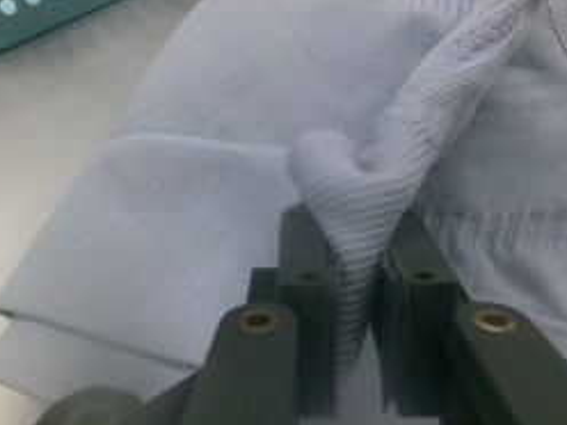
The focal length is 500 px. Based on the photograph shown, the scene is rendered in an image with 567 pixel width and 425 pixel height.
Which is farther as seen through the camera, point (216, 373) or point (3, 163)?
point (3, 163)

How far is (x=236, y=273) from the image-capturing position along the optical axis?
0.403 ft

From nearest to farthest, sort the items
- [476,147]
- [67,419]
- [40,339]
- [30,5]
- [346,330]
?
[67,419] → [346,330] → [40,339] → [476,147] → [30,5]

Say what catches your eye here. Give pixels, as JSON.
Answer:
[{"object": "ribbed hem", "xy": [355, 181]}]

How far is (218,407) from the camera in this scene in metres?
0.06

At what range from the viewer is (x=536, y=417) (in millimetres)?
52

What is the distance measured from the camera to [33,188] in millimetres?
213

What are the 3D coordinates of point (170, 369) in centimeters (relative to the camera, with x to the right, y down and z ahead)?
(-2.6, 3.6, 11.4)

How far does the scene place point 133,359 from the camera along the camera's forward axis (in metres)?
0.12

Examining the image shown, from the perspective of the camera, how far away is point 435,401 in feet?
0.25

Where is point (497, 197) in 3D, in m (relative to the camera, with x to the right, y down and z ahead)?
(0.063, -0.004, 0.145)

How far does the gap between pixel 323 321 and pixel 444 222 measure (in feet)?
0.26

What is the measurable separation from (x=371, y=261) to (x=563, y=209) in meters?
0.08

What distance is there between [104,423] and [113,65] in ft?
0.82

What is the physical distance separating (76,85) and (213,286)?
18.8 cm

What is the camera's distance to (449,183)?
152 mm

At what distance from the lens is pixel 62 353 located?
0.12 meters

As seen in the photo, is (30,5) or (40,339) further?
(30,5)
